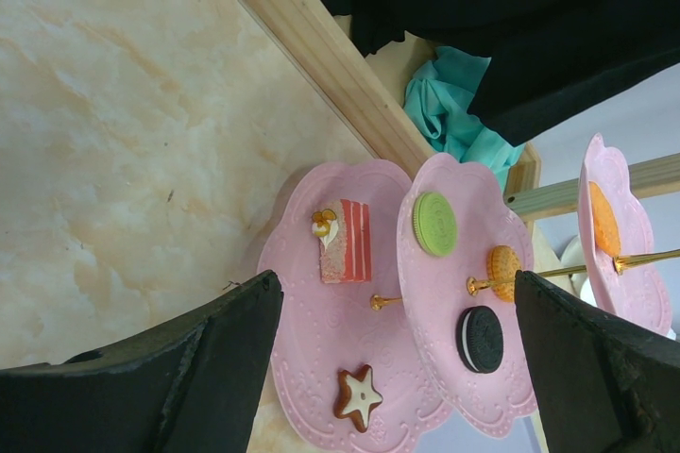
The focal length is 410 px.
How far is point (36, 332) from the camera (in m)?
0.195
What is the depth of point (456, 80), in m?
0.472
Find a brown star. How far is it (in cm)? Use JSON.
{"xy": [358, 396], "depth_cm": 31.9}
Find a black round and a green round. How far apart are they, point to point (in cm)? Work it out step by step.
Black round: pixel (481, 339), depth ≈ 28.2 cm
Green round: pixel (434, 224), depth ≈ 27.6 cm
Gap in the image plane ≈ 8.6 cm
Depth gap = 28.2 - 27.6 = 0.6 cm
Distance = sqrt(gap in the image plane^2 + depth gap^2) = sqrt(8.6^2 + 0.6^2) = 8.6 cm
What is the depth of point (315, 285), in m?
0.322
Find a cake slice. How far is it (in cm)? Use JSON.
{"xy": [344, 241], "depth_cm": 31.7}
